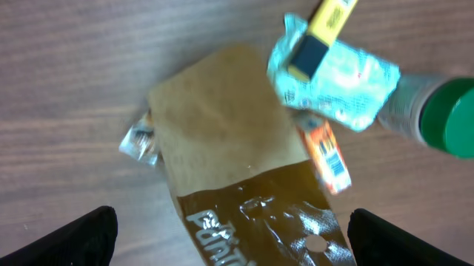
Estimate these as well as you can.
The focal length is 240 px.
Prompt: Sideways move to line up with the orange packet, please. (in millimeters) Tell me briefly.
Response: Roughly 72 mm to the right for the orange packet.

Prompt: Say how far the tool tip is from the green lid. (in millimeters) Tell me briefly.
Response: Looks like 194 mm.

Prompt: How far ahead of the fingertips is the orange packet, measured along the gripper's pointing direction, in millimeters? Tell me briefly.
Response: Estimated 116 mm.

